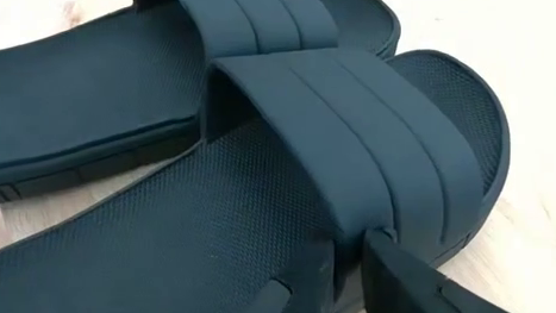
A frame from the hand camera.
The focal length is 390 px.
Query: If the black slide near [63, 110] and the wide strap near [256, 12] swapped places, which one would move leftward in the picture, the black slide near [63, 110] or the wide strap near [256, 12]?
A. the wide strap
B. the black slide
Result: A
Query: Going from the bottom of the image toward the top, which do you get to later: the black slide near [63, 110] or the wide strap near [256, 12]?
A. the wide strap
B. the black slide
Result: A
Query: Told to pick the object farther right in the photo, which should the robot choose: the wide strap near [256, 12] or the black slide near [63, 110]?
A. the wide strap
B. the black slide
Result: A
